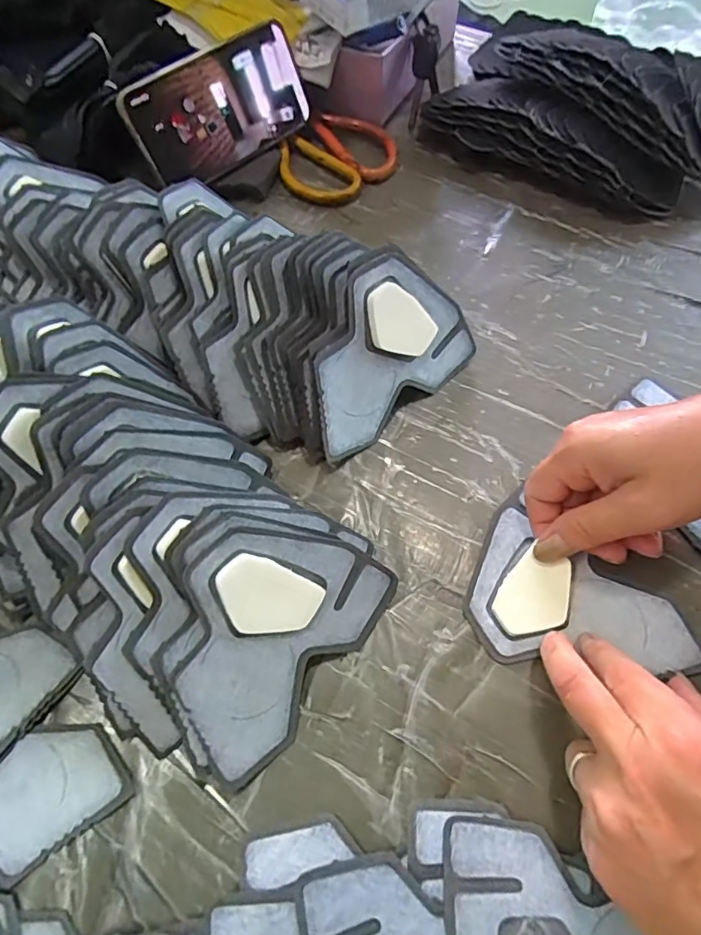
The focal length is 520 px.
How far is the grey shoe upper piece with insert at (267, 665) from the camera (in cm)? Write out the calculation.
Edges: (234, 514), (234, 793)
True span across the view ≈ 14.1 cm
Span in pixels = 793 − 514 = 279 px
Depth = focal length × true span / span in pixels = 520 × 14.1 / 279 = 26.3 cm
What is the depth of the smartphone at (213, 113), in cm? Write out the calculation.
Edges: (138, 149), (298, 70)
True span across the view ≈ 14.3 cm
Span in pixels = √((298 − 138)² + (149 − 70)²) = 178 px
Depth = focal length × true span / span in pixels = 520 × 14.3 / 178 = 41.8 cm
